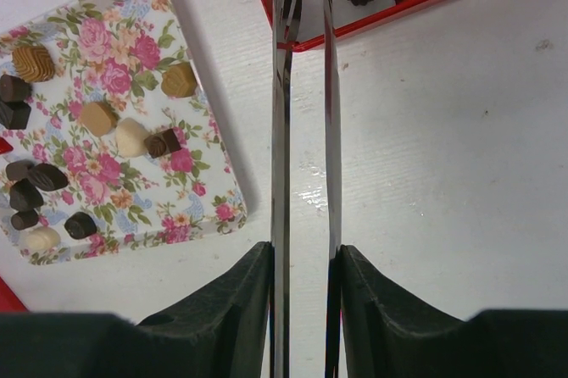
How distant is the flower-patterned tray at [163, 201] from the gripper fingertips? Roughly is fine.
25 cm
